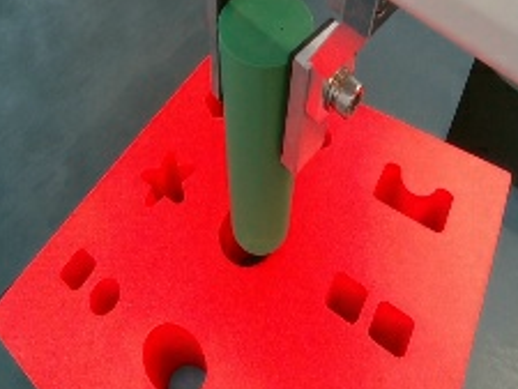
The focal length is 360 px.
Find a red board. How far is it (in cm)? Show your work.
Pixel: (185, 270)
Opposite edges: (49, 243), (470, 345)
Size in the image = √((470 - 49)² + (345 - 243)²) = 433 px
Physical size ≈ 24.2 cm
Depth = focal length · physical size / size in the image = 360 · 24.2 / 433 = 20.1 cm
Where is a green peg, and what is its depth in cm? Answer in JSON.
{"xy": [259, 132], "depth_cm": 12.9}
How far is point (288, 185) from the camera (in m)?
0.158
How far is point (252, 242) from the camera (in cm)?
18.2
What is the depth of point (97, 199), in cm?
24.3
